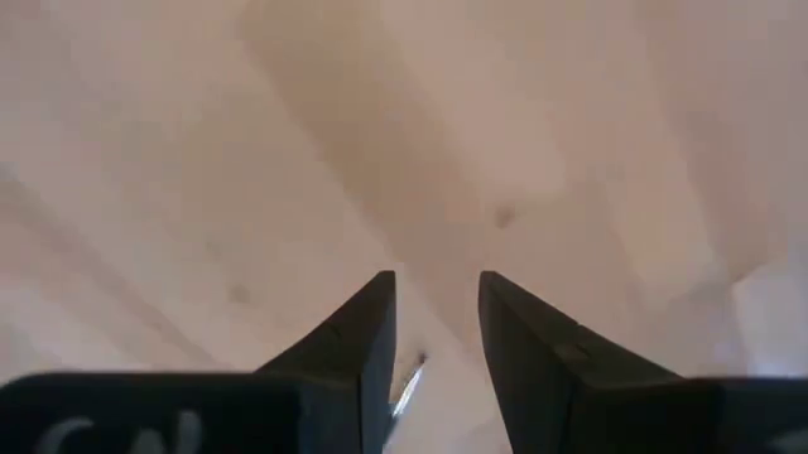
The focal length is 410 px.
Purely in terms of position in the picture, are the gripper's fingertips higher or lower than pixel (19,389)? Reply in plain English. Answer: In the picture, the gripper's fingertips appear higher than pixel (19,389).
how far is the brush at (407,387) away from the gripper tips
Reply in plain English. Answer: Looks like 118 mm.
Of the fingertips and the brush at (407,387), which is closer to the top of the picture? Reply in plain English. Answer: The fingertips are closer to the top edge than the brush at (407,387).
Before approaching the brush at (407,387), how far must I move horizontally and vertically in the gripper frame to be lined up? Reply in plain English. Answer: Move the gripper 9 mm to the left and 94 mm down.
